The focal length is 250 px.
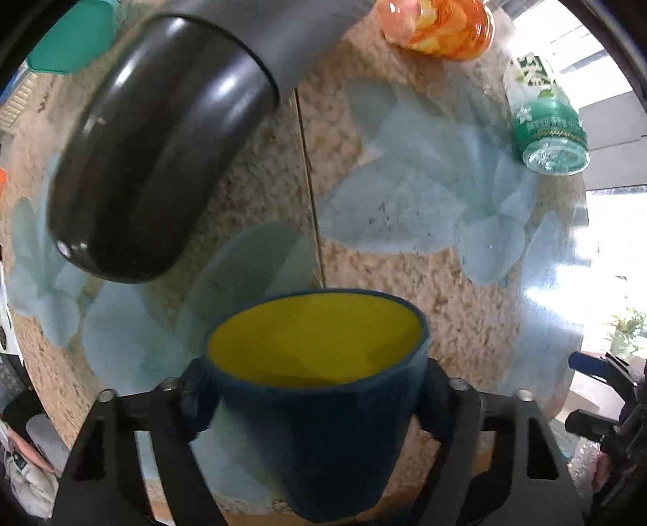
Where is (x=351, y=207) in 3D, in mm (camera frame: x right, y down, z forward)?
(16, -31, 121)

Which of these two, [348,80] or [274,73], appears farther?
[348,80]

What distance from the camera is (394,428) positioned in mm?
71

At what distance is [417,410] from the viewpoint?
8.2 cm

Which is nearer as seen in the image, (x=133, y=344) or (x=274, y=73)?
(x=274, y=73)

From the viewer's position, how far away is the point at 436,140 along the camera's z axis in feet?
0.403

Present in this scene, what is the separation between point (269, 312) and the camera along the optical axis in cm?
10.9

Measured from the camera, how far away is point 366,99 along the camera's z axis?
11.6 centimetres

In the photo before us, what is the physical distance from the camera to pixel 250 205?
0.379ft

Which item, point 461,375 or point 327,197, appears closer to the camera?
point 327,197

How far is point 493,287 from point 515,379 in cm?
10.3

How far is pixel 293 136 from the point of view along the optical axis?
11.4 centimetres

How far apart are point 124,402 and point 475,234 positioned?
0.198 metres

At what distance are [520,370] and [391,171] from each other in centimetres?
20.0

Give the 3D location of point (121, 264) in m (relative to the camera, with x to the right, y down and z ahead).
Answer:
(-0.066, -0.002, 0.064)

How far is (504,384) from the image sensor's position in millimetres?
148

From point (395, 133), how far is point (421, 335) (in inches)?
4.23
